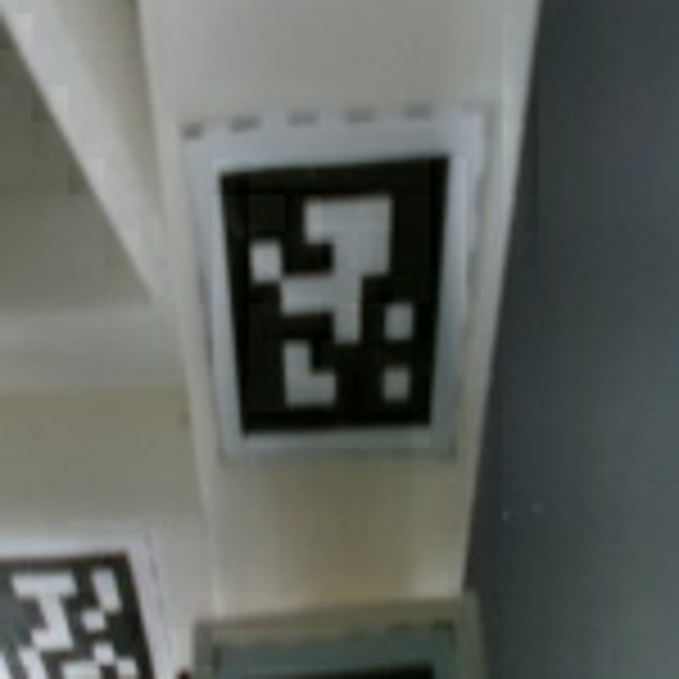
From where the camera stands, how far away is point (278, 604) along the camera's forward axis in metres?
0.091

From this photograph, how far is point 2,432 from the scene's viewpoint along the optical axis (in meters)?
0.083

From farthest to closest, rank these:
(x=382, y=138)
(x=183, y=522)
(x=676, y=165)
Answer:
(x=676, y=165) > (x=183, y=522) > (x=382, y=138)

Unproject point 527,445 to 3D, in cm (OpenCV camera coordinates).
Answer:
(6.4, 2.1, 25.0)

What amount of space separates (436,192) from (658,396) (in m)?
0.203

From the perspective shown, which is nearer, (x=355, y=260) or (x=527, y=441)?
(x=355, y=260)

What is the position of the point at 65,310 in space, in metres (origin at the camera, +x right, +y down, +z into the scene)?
(-0.031, -0.002, 0.079)

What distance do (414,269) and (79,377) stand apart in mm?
41

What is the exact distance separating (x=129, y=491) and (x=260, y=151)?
0.033m

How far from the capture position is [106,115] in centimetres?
6.9

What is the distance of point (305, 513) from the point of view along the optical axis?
0.083 m

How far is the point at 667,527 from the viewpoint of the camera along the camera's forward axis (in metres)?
0.280

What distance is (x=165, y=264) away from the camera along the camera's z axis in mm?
77

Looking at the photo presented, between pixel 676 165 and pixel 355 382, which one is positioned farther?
pixel 676 165

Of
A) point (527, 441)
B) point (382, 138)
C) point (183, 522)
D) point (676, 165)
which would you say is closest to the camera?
point (382, 138)

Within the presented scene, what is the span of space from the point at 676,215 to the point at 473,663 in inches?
6.34

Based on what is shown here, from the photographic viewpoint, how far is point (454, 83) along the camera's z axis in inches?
2.38

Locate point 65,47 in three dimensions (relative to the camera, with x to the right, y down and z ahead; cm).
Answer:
(-2.5, -1.5, 6.5)

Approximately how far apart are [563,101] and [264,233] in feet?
0.457

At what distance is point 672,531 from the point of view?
0.922 ft

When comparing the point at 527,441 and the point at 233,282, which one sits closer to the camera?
the point at 233,282

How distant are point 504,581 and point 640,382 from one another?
3.01 inches

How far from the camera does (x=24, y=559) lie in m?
0.084
